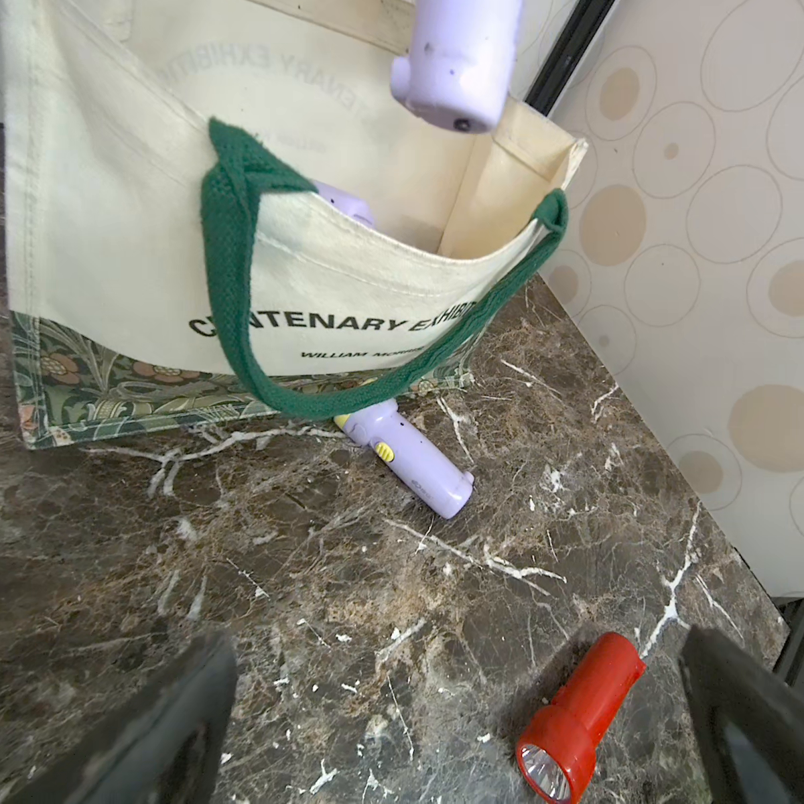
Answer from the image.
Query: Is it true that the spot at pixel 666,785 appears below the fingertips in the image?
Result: yes
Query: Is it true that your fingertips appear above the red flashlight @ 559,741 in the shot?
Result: yes
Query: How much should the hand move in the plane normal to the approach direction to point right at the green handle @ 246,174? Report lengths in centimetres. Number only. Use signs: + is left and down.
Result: (6.7, -8.4)
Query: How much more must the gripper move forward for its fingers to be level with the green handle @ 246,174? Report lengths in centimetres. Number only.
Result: 9.6
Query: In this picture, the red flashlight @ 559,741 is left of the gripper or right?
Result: right
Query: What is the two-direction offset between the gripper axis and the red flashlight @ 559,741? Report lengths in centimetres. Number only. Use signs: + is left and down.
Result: (-6.4, 21.5)
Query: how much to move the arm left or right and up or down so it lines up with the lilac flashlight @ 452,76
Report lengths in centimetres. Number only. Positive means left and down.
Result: (0.2, -11.1)
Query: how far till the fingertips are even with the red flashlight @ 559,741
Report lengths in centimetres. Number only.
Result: 9.9
